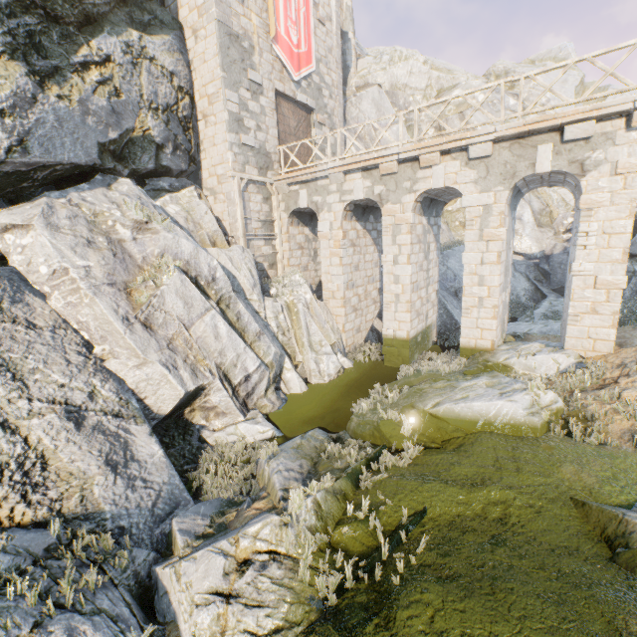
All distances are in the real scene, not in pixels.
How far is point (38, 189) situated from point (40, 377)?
5722 mm

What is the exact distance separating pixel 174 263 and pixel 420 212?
915cm

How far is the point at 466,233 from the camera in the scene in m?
10.8

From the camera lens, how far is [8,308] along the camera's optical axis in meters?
6.84

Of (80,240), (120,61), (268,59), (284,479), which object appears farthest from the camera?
(268,59)

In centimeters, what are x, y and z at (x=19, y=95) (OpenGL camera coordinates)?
(-680, 508, -725)

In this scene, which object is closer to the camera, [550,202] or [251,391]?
[251,391]

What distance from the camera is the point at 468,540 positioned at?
473 cm

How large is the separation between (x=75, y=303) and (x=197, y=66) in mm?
11198

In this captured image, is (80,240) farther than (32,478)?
Yes

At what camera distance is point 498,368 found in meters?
9.95

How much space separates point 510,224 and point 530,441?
27.7 ft

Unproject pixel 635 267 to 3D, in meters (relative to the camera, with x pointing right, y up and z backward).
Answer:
(17.11, 2.77, -17.19)

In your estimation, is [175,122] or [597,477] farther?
[175,122]

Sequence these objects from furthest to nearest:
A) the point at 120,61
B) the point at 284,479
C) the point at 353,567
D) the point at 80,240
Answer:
the point at 120,61, the point at 80,240, the point at 284,479, the point at 353,567

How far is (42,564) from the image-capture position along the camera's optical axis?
14.7 ft

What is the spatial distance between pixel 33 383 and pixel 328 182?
11.6 meters

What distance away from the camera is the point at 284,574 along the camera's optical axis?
463cm

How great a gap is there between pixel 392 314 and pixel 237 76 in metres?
11.4

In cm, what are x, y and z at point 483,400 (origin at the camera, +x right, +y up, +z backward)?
(373, -186, -721)

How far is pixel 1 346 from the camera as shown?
6328 millimetres

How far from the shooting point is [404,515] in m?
5.37

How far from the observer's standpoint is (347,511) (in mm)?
5512
